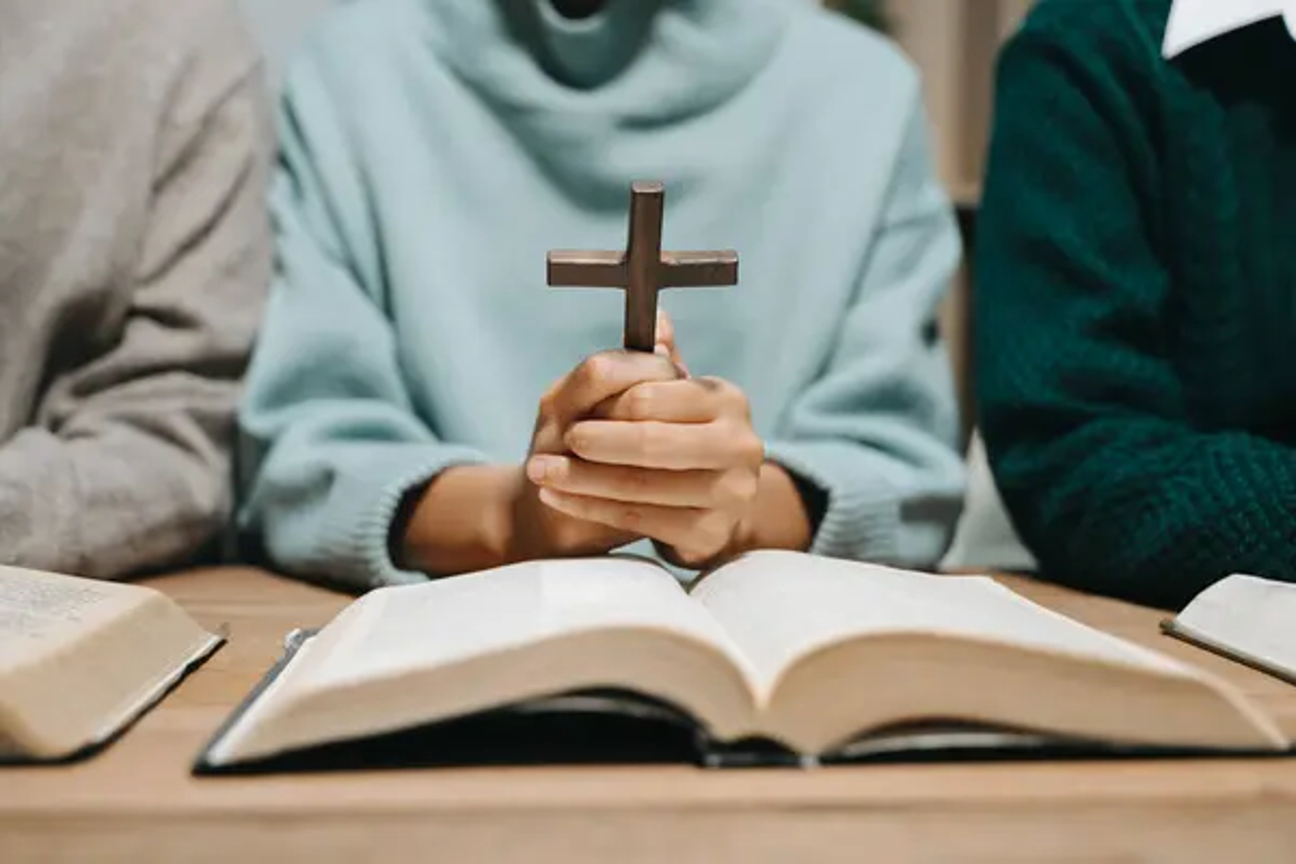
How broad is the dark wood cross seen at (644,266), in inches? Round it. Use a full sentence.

Measured across, the dark wood cross seen at (644,266) comes to 3 in.

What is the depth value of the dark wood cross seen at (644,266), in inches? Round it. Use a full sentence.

Along the camera's viewing axis, the dark wood cross seen at (644,266) is 32 in out.

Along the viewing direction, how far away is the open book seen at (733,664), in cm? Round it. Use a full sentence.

In camera coordinates, the open book seen at (733,664) has a depth of 68 cm.

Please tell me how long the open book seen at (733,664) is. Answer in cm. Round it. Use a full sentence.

In real life, the open book seen at (733,664) is about 34 cm long.

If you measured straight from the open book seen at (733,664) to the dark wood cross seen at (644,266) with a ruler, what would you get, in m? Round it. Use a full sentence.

The dark wood cross seen at (644,266) lies at a distance from the open book seen at (733,664) of about 0.20 m.

